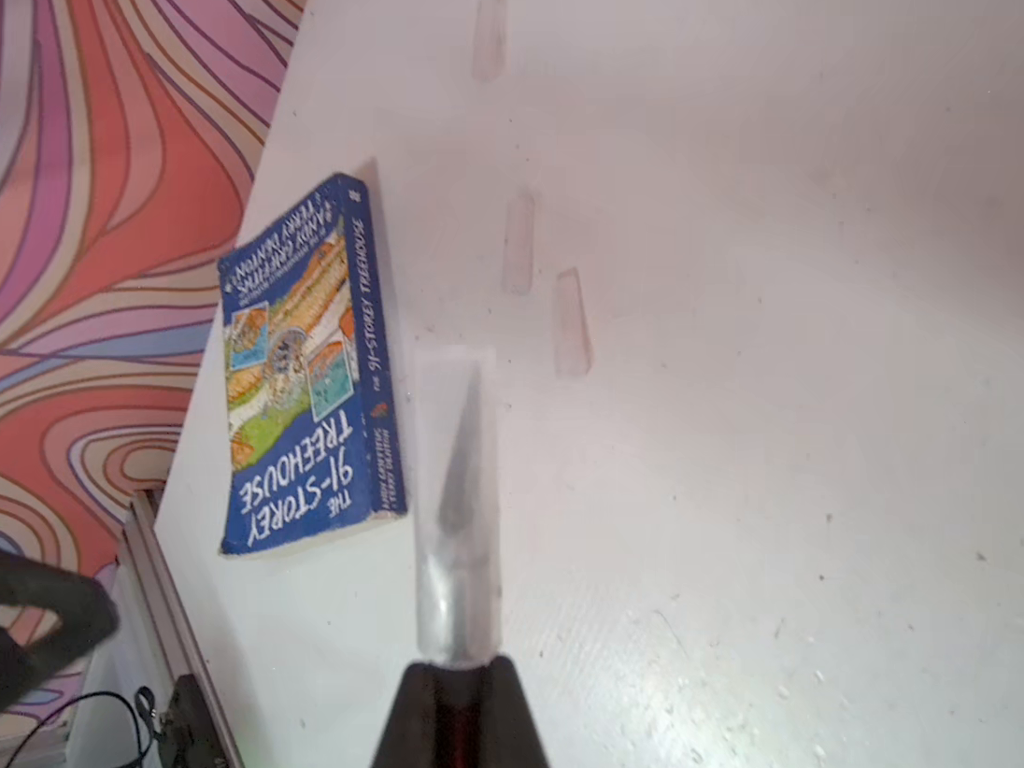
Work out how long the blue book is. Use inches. Approximately 7.6 inches
